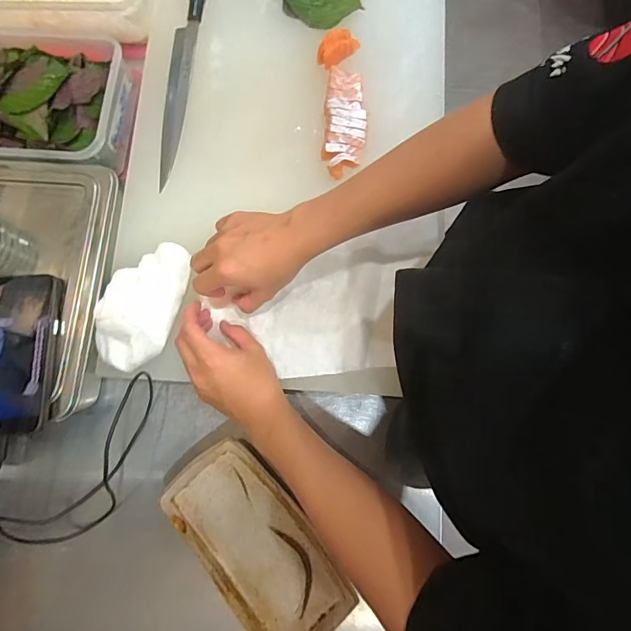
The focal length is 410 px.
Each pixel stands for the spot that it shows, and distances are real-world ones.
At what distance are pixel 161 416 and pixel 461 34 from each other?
1712 millimetres

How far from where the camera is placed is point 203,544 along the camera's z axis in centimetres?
45.2

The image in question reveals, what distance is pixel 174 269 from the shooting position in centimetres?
46.6

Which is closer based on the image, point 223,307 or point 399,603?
point 399,603

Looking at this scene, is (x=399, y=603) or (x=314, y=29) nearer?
(x=399, y=603)

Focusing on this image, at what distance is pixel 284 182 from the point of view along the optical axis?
0.497 m

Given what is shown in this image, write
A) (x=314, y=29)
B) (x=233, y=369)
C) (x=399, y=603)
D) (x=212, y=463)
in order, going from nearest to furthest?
(x=399, y=603) < (x=233, y=369) < (x=212, y=463) < (x=314, y=29)

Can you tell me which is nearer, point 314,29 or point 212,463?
point 212,463

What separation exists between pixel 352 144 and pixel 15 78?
41.2 centimetres

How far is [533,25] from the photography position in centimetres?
146.6

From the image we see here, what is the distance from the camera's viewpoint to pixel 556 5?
145.5 centimetres

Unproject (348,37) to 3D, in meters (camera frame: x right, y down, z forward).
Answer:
(0.042, -0.354, 0.486)

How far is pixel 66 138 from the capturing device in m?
0.485

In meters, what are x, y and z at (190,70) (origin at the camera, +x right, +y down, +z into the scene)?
(-0.163, -0.321, 0.502)

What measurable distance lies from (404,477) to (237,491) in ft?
0.622

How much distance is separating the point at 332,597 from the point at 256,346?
0.274m

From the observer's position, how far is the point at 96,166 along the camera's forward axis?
1.501ft

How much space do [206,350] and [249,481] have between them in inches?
6.48

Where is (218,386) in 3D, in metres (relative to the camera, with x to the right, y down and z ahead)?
(-0.095, 0.067, 0.404)

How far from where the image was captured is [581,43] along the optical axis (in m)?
0.268

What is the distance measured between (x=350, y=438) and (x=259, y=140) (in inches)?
15.10

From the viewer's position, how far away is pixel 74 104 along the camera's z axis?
1.571ft

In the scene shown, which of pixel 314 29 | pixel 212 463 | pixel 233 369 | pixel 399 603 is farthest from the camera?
pixel 314 29
